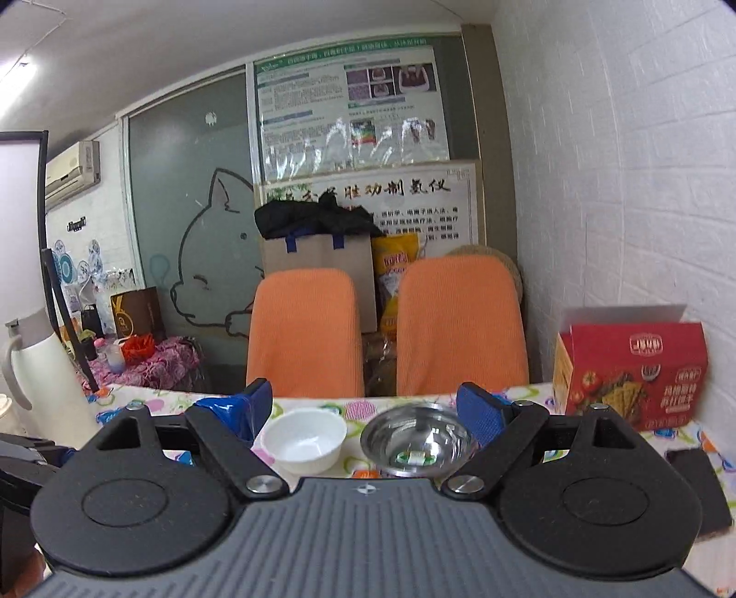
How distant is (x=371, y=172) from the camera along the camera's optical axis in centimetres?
135.4

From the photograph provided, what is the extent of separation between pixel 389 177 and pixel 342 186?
200mm

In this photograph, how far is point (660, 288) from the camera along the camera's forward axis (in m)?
0.448

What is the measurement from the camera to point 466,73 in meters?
1.169

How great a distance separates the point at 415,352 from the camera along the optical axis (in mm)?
979

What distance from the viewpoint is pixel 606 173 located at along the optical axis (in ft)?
1.913

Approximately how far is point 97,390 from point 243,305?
1035mm

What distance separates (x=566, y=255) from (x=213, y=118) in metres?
1.609

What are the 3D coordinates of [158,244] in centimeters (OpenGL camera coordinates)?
(-114.5, 30.8, -160.5)

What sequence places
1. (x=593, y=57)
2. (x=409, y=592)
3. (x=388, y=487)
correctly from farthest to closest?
(x=593, y=57) > (x=388, y=487) > (x=409, y=592)

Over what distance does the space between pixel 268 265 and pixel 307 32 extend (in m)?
1.027

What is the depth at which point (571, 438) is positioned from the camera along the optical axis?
79 millimetres

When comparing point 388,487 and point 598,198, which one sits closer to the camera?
point 388,487

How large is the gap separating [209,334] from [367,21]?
1.701m

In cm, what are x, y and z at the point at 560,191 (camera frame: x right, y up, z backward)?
(55.7, 31.8, -85.1)

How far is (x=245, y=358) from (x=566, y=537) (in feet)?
5.984

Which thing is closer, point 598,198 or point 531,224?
point 598,198

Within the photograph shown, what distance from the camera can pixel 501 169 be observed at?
126.8 cm

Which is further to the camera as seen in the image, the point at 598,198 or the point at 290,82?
the point at 290,82

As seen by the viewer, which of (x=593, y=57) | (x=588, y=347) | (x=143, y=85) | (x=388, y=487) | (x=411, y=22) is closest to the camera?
(x=388, y=487)

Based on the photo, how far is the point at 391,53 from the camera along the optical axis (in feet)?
3.887

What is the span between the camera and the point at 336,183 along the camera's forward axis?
54.59 inches

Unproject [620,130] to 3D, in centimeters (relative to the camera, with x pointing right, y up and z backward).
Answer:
(50.6, 34.2, -48.8)
